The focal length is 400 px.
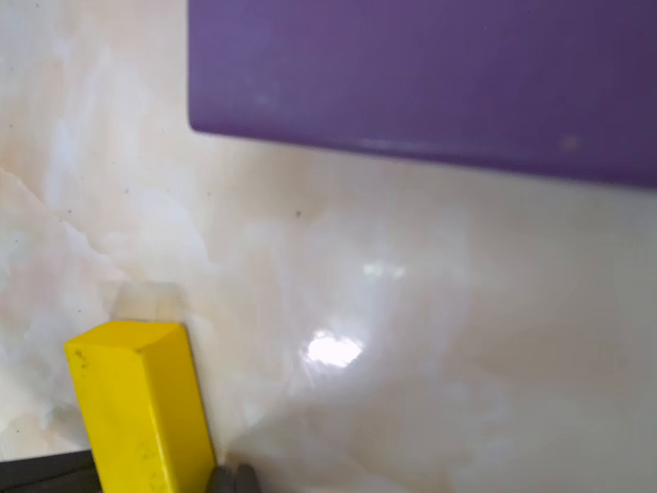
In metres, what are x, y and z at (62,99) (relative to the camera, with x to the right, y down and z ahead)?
(-0.066, -0.034, 0.089)

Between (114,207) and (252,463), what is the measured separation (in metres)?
0.07

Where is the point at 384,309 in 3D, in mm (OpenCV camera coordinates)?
(8, 10, 68)

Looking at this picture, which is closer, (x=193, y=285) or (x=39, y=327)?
(x=193, y=285)

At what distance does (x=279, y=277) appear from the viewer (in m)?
0.07

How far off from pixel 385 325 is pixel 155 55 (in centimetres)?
6.5

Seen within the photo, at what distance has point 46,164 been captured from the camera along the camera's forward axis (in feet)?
0.32

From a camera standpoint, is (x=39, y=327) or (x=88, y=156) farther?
(x=39, y=327)

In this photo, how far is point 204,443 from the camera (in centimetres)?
8.6

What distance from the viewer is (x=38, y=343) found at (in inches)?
4.74

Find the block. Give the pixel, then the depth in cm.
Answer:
(144, 449), 7.7 cm

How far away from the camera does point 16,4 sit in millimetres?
89

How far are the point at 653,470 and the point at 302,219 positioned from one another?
0.06 metres

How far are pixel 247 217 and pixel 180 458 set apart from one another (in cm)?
5.0

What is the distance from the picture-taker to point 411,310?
0.218ft

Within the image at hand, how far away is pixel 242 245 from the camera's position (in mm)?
77

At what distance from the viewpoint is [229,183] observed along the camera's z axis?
75mm

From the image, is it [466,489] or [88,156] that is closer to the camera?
[466,489]
